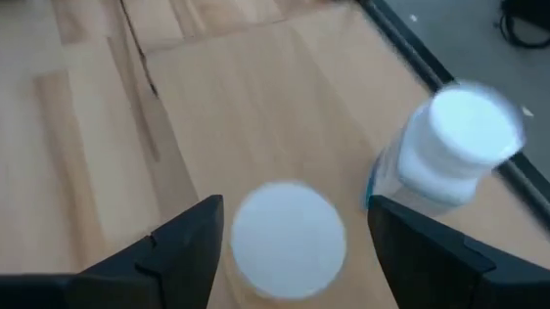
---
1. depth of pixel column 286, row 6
about 36.0 cm
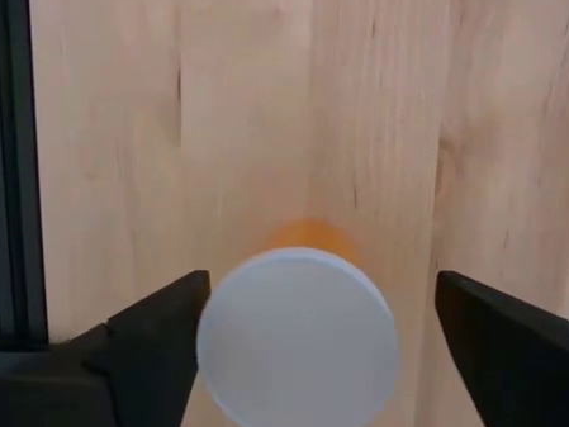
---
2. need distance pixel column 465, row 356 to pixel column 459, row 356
about 0.3 cm
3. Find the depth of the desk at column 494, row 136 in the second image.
about 13.5 cm
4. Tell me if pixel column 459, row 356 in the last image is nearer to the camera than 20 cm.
yes
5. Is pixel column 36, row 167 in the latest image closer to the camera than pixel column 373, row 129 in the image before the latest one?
yes
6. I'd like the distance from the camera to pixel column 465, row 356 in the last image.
about 9.2 cm
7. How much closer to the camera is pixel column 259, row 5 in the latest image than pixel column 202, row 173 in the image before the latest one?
7.2 cm
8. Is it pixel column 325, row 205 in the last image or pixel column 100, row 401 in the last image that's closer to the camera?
pixel column 100, row 401 in the last image
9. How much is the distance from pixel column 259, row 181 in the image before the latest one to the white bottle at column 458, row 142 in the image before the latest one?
about 11.7 cm
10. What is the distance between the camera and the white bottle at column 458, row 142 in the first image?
about 13.4 cm
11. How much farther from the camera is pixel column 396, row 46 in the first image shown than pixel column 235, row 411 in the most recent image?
23.1 cm
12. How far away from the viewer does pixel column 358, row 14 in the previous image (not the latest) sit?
about 29.7 cm
